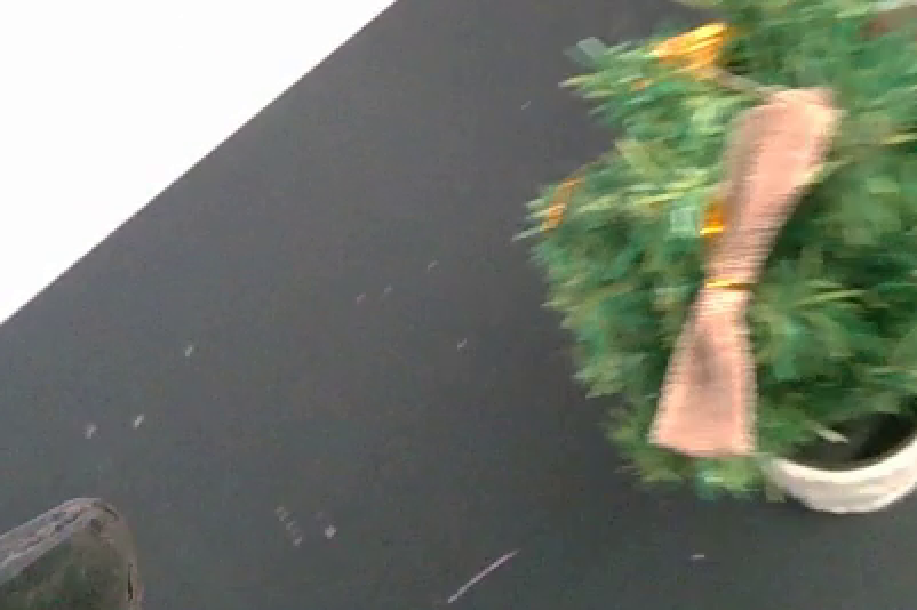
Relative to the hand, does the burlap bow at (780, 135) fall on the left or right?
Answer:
right
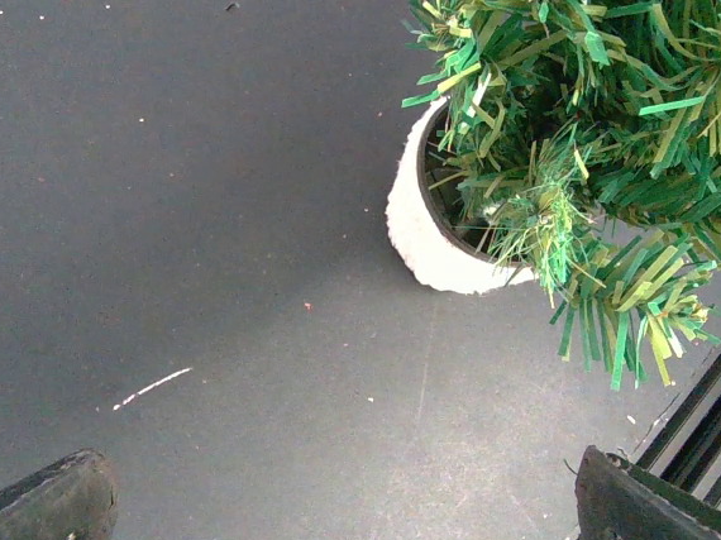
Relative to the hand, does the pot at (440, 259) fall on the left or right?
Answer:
right
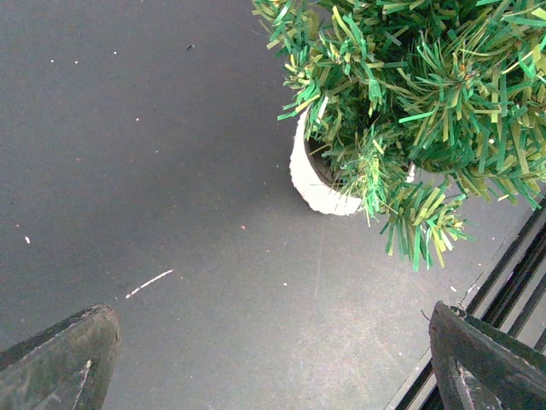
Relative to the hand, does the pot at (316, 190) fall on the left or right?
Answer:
right
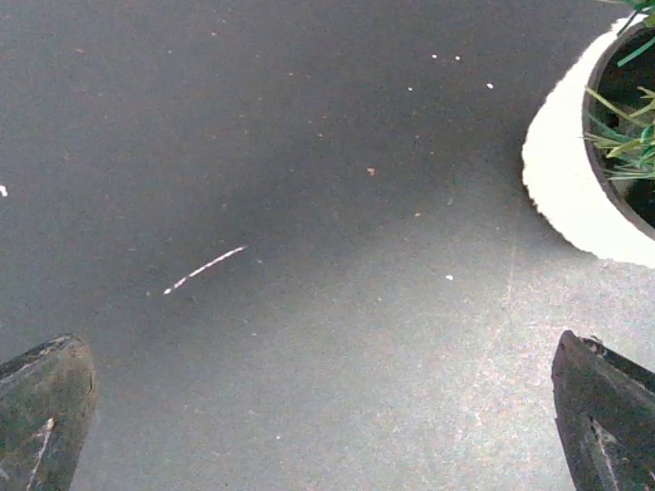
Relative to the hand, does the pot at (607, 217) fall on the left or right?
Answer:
right
